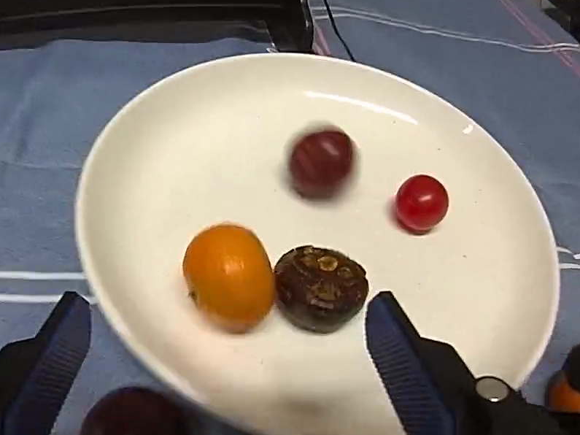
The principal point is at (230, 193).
where is the orange kumquat relative to the camera? answer as x, y, z in centimetres, using x right, y down, z forward. Answer: (0.0, 3.5, 16.8)
What is the 3D position of the blurred dark red plum relative to the camera, given as x, y, z in centimetres with axes x right, y down, z forward? Answer: (4.9, -1.1, 23.0)
